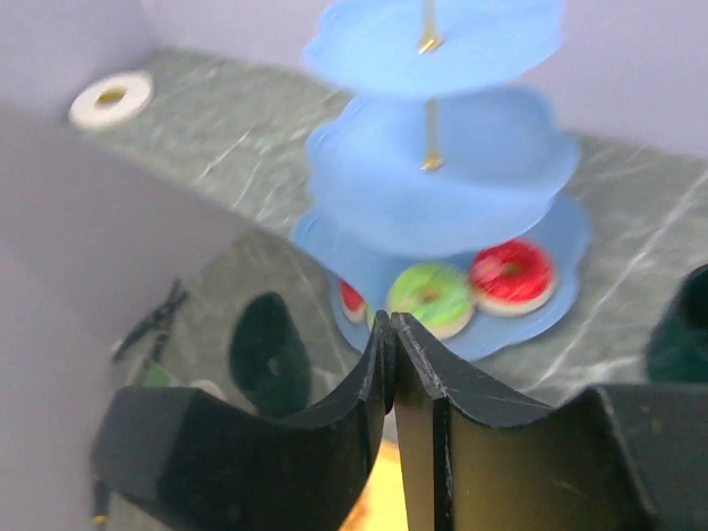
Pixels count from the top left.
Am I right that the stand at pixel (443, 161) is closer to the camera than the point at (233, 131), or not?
yes
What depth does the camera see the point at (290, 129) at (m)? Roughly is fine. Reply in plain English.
Close to 0.61 meters.
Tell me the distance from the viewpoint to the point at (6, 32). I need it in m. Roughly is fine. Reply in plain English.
It's 0.62 meters away.
